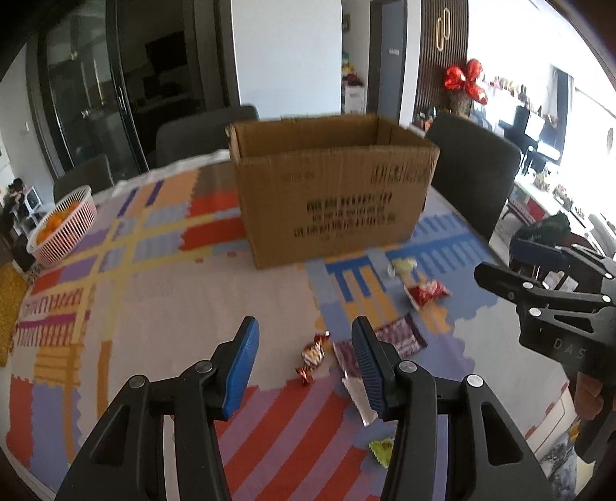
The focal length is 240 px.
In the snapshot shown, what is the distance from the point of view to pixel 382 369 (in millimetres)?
76

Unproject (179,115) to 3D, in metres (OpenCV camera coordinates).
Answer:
(-1.684, -1.963, 2.400)

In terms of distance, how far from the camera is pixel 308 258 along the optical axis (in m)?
0.305

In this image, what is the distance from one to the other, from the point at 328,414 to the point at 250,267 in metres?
0.202

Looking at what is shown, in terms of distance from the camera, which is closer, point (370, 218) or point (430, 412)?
point (430, 412)

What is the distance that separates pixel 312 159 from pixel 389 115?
3.543 m

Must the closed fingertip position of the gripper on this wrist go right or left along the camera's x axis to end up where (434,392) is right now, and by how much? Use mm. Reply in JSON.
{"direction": "right", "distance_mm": 42}

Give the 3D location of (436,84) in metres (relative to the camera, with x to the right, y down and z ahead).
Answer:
(1.381, -1.868, 1.665)

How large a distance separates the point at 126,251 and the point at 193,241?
145 millimetres

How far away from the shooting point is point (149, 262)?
31.8 cm

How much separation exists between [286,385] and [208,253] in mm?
216

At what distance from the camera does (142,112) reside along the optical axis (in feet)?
7.106

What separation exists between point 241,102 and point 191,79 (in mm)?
491

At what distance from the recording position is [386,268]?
0.981 feet

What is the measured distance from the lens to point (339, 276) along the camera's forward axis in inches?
11.55

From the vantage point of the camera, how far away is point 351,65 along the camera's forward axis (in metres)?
2.761

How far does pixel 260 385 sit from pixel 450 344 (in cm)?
21.2

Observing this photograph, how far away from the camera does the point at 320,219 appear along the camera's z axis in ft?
0.851

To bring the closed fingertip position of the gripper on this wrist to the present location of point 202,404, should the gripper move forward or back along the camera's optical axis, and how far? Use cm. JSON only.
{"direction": "back", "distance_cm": 7.3}

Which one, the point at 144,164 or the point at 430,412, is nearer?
the point at 430,412

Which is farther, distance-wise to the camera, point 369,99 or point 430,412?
point 369,99

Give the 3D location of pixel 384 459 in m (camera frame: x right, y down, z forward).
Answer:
(0.069, 0.171, 0.143)

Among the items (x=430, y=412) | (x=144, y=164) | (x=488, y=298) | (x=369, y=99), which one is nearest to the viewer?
(x=430, y=412)

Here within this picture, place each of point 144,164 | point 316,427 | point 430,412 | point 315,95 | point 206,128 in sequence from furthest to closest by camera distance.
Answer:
point 144,164 > point 315,95 > point 206,128 > point 316,427 > point 430,412

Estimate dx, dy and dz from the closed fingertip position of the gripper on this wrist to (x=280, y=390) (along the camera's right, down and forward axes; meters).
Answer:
(-0.023, 0.088, 0.072)

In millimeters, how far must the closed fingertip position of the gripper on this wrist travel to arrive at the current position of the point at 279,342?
120

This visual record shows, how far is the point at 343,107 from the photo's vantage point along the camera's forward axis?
115.58 inches
